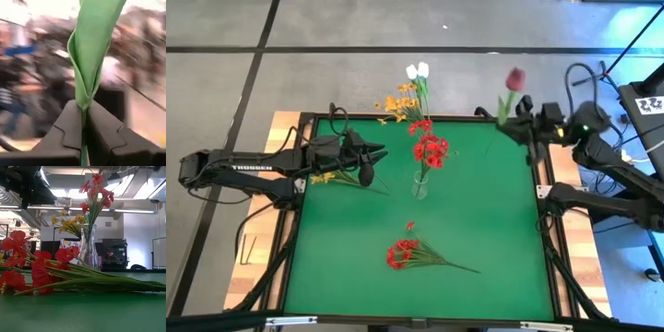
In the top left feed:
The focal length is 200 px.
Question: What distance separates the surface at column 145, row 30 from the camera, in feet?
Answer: About 13.8 ft.

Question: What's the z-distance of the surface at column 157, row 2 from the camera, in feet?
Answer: About 13.4 ft.

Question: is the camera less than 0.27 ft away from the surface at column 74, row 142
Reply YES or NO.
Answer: YES.

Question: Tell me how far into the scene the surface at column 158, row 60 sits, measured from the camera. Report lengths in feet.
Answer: About 13.9 ft.

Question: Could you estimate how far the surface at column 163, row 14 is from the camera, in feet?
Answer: About 13.5 ft.

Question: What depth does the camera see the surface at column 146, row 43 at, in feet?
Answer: About 13.9 ft.

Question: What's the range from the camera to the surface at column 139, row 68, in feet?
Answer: About 14.2 ft.

